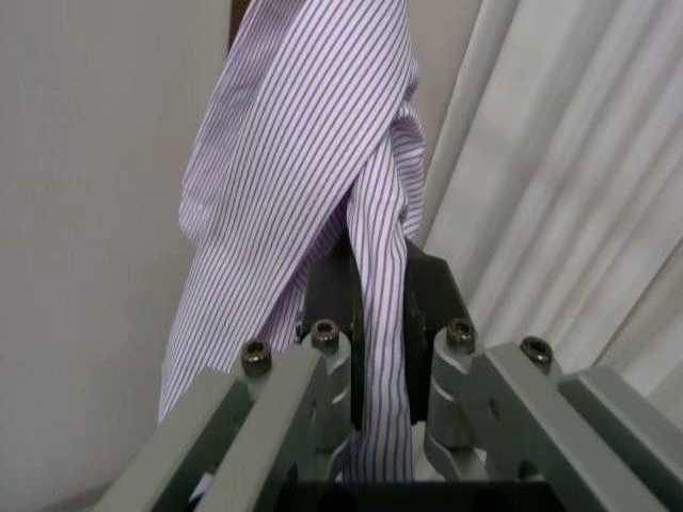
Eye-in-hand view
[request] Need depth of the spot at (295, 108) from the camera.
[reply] about 128 millimetres
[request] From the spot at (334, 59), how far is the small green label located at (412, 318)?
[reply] I can't spot any small green label.
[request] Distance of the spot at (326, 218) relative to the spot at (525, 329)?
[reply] about 486 millimetres
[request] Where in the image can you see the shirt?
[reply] (294, 160)
